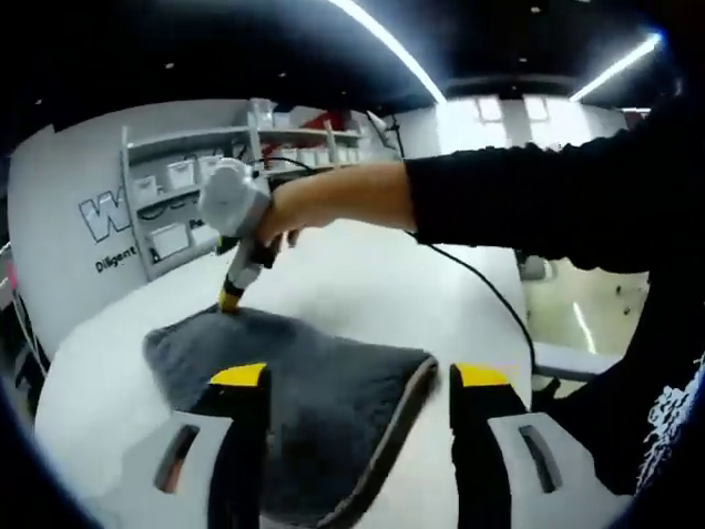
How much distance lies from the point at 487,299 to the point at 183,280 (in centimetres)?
83.3

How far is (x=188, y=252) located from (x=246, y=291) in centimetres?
214.1

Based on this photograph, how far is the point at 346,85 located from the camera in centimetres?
351.6

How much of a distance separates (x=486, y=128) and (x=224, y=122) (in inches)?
204.04

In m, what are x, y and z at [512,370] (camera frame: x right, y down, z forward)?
(0.136, 0.091, 0.151)

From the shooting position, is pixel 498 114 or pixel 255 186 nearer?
pixel 255 186

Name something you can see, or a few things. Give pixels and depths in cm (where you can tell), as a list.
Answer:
- thin black cable [492, 286]
- dark grey folded towel [297, 408]: 14.6 cm
- white table [364, 275]: 41.1 cm

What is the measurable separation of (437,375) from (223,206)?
10.32 inches

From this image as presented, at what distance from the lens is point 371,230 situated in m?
0.741

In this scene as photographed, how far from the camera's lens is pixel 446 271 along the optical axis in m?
0.361

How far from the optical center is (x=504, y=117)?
367.2 cm

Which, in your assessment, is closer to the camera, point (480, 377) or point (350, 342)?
point (480, 377)

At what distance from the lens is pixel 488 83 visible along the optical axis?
336.3 centimetres

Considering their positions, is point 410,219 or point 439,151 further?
point 439,151

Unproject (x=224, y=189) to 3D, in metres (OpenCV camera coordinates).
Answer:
(-0.133, -0.078, 0.210)

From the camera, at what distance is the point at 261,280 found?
1.629 ft

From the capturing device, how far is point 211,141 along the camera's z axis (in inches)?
83.78

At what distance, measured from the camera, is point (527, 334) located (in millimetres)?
182
